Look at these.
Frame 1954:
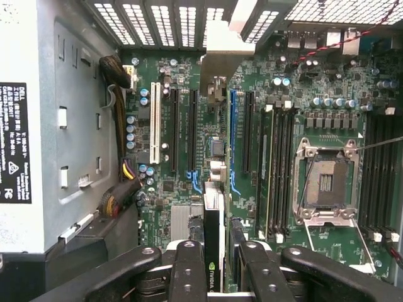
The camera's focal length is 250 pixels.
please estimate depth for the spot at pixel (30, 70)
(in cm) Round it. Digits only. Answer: 13
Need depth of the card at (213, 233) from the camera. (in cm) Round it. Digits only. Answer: 14
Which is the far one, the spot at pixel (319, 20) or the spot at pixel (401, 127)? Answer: spot at pixel (401, 127)
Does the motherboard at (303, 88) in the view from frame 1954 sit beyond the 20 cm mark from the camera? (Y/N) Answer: Y
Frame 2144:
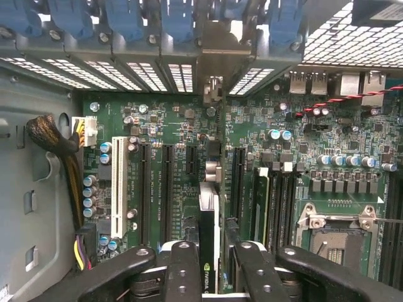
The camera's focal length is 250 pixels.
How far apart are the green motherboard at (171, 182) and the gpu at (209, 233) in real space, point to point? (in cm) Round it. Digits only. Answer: 9
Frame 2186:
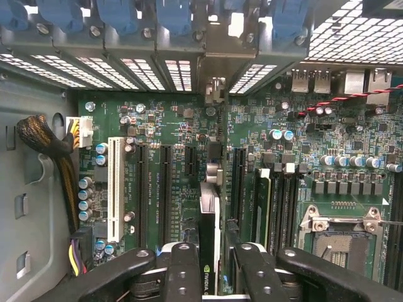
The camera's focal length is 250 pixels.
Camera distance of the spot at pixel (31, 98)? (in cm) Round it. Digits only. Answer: 16
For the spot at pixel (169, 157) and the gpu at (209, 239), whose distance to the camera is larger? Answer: spot at pixel (169, 157)
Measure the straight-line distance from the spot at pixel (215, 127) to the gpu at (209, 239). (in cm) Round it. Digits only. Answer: 10
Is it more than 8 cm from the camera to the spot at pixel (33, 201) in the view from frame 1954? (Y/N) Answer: Y
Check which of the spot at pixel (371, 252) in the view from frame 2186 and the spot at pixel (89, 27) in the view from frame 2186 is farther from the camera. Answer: spot at pixel (371, 252) in the view from frame 2186
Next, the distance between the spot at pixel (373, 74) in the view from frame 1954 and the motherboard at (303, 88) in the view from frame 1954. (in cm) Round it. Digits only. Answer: 8
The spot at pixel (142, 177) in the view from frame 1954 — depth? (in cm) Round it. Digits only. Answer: 27
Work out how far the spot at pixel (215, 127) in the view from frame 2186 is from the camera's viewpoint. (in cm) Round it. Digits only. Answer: 21
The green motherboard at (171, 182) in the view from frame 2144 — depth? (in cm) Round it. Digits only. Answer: 22
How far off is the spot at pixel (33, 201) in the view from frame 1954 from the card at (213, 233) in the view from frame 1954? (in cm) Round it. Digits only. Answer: 10
